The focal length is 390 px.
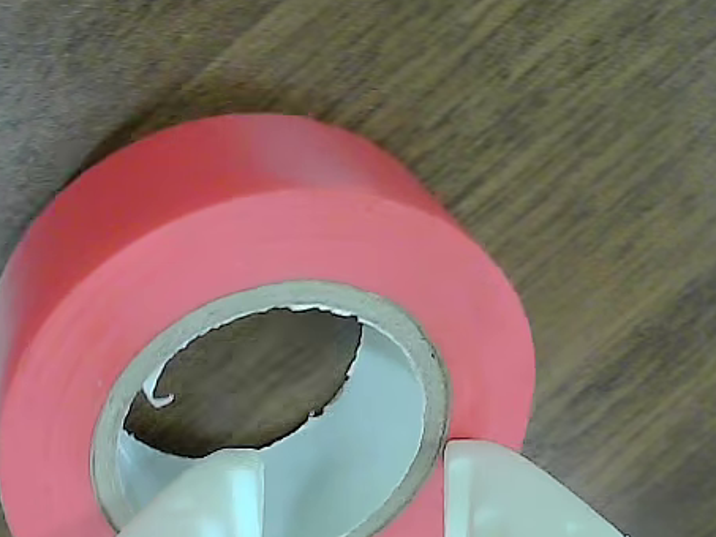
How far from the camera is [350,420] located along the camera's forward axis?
130mm

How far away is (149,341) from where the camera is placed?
0.278 feet

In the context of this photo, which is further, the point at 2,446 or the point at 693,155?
the point at 693,155

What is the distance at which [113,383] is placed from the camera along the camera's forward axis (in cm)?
8.6

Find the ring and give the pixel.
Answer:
(256, 258)

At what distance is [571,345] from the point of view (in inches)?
5.83

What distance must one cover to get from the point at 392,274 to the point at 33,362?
0.250 ft

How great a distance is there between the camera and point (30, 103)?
103 millimetres

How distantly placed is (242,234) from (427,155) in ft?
0.22

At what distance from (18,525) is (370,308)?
9.6 centimetres

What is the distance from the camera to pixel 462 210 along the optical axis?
0.13 metres

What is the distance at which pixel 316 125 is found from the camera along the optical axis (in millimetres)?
106

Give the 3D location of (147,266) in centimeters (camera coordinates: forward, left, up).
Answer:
(7.9, 4.2, 0.0)

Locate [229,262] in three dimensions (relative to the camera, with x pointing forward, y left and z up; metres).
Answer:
(0.083, 0.027, 0.001)

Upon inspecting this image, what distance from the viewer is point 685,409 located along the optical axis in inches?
6.54

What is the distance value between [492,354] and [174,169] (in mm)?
92

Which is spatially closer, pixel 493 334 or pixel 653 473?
pixel 493 334

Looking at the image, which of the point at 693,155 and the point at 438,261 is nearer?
the point at 438,261
